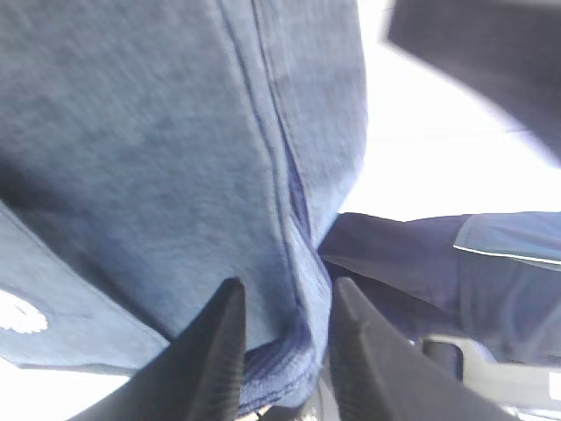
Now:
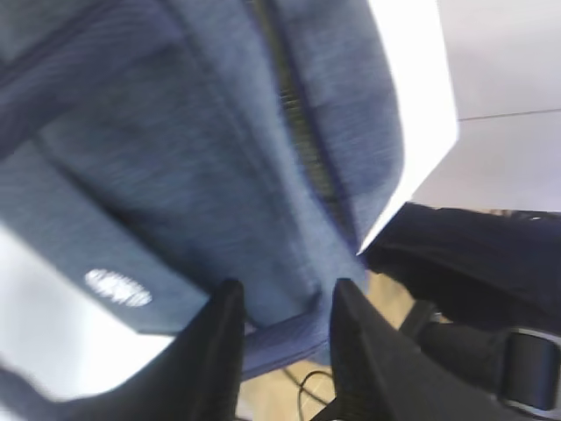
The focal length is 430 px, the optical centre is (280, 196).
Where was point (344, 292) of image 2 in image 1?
on the gripper
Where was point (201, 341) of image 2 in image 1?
on the gripper
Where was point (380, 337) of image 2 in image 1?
on the gripper
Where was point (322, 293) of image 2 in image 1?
moved
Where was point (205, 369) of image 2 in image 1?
on the gripper
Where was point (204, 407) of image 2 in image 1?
on the gripper
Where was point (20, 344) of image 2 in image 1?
out of view
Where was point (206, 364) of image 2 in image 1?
on the gripper
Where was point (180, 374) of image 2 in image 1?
on the gripper
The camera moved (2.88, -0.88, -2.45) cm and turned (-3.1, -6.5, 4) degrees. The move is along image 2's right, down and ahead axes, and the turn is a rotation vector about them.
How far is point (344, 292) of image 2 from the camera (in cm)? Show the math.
Match in image 1: it moves with the camera, so can't triangulate
Depth ≈ 10.6 cm
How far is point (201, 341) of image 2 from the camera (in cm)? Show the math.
Match in image 1: it moves with the camera, so can't triangulate
Depth ≈ 8.4 cm
